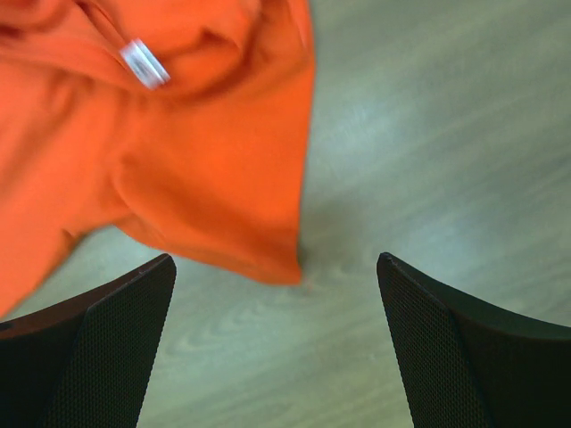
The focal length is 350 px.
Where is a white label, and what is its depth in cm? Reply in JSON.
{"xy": [144, 62], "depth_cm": 23.1}
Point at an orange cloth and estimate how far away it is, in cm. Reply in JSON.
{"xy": [197, 178], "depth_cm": 25.1}
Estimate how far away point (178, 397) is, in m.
0.269
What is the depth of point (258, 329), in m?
0.258
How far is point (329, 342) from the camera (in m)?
0.253
